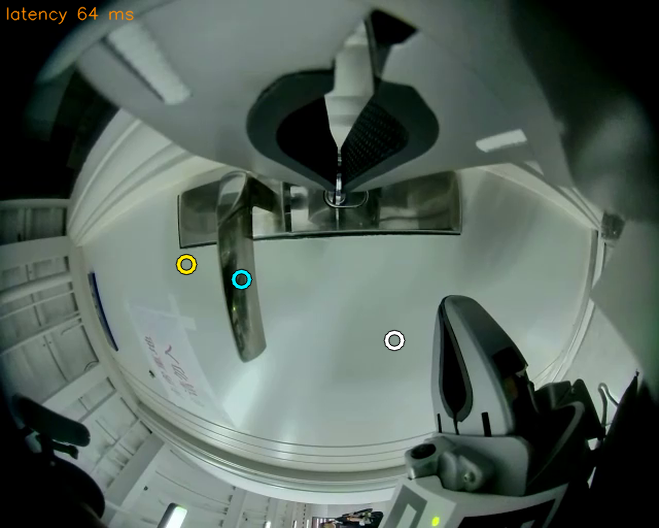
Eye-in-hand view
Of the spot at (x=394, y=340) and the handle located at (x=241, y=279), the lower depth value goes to the handle located at (x=241, y=279).
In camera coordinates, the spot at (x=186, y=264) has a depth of 159 mm.
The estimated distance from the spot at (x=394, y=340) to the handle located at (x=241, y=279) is 176 mm.
